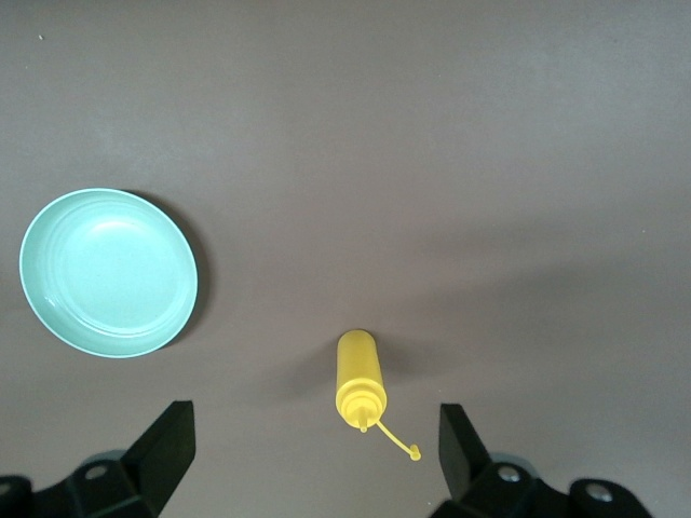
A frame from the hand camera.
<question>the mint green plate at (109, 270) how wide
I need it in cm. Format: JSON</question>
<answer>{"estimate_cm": 19.8}</answer>
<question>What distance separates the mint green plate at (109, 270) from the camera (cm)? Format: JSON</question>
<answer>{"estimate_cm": 48.9}</answer>
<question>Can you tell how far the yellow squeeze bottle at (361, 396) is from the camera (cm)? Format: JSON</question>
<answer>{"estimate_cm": 38.4}</answer>
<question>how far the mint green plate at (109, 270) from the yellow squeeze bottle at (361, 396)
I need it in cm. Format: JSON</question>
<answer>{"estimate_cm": 33.2}</answer>
